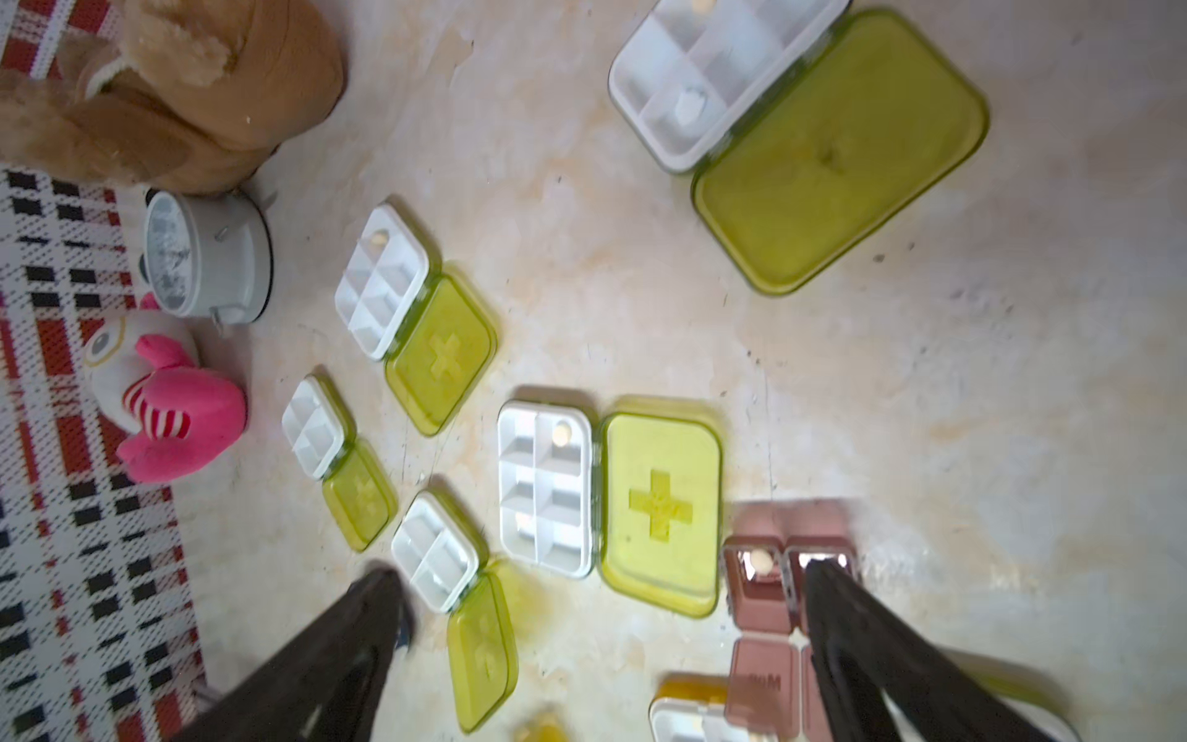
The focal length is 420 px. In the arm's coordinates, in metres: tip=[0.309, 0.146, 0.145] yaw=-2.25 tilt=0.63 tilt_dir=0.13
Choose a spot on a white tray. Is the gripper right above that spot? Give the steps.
White tray: at (546, 524)
Where the gripper would land: (719, 460)
Offset right in the image ≈ -0.098 m
Offset up in the image ≈ -0.044 m
Image right, in the arm's axes = (cos(yaw), sin(yaw)) = (cos(-2.25), sin(-2.25)) = (-0.628, -0.778)
Image up, in the arm's axes = (-sin(yaw), cos(yaw)) = (0.778, -0.628)
Move = offset right × image right + offset up × image up = -0.098 × (-0.628, -0.778) + (-0.044) × (0.778, -0.628) = (0.027, 0.104) m
Target = tip + move = (0.309, 0.146) + (0.027, 0.104) = (0.336, 0.250) m
Distance to move = √(0.027² + 0.104²) = 0.107 m
Lined up (within 0.02 m)? 0.107 ≥ 0.02, so no
